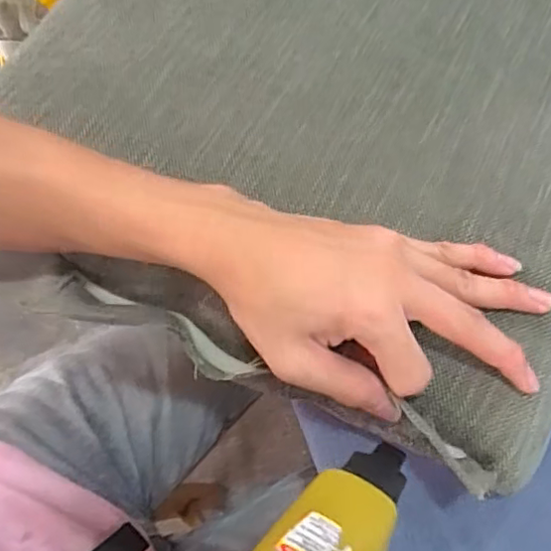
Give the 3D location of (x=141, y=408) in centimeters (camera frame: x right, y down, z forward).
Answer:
(-10.9, 10.9, 52.1)

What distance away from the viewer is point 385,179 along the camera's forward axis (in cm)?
35.2

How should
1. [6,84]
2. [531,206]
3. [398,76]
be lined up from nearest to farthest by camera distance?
[531,206]
[398,76]
[6,84]

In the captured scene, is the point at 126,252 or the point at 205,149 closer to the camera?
the point at 126,252

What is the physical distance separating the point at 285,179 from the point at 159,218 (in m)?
0.09

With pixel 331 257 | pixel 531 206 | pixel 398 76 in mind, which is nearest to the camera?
pixel 331 257

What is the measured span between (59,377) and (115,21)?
11.52 inches

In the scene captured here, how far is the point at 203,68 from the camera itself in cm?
39.1

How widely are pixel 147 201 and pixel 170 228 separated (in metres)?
0.02

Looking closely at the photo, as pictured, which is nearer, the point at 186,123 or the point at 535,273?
the point at 535,273

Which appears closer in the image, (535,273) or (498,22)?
(535,273)

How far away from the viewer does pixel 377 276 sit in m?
0.28

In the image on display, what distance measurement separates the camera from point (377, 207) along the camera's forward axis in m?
0.35

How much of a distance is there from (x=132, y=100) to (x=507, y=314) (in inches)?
10.86

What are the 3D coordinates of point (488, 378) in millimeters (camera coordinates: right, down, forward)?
(116, 56, 307)

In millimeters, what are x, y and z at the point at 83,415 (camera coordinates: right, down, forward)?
(-150, 109, 503)

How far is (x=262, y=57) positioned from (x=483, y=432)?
0.27m

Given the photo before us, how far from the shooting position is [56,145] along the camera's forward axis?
1.082 feet

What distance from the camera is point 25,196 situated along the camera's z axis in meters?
0.31

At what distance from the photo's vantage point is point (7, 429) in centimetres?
48.7

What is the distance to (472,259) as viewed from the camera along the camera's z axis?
315 mm

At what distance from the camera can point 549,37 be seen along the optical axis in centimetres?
36.4

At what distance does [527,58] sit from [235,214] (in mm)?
231
